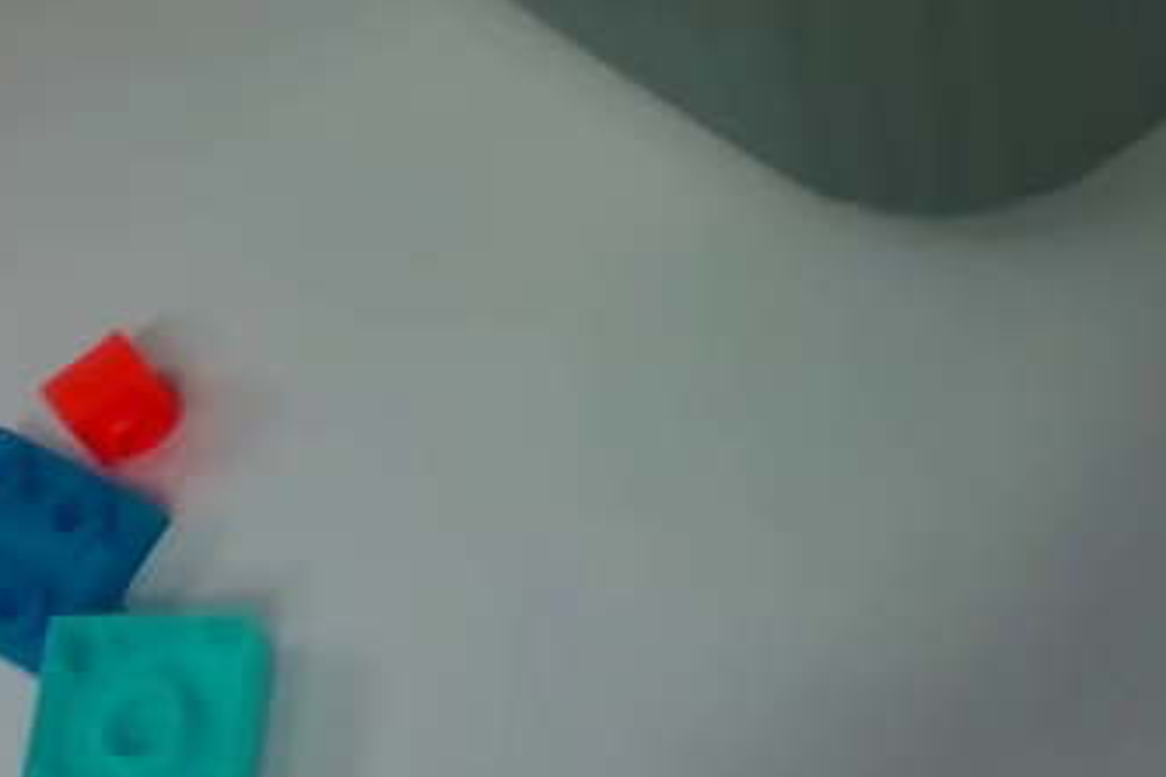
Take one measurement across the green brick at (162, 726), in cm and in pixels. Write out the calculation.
Real size: about 3.4 cm
Opposite edges: (35, 719), (265, 733)
Apparent size = sqrt((265 - 35)^2 + (733 - 719)^2) = 230 px
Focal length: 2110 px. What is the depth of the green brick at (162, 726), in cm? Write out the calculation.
Depth = focal length * real size / apparent size = 2110 * 3.4 / 230 = 31.2 cm
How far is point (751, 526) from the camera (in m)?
0.312
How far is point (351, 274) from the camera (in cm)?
34.7
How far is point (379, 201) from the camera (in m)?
0.353
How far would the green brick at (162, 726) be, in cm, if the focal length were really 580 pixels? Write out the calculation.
Depth = focal length * real size / apparent size = 580 * 3.4 / 230 = 8.6 cm
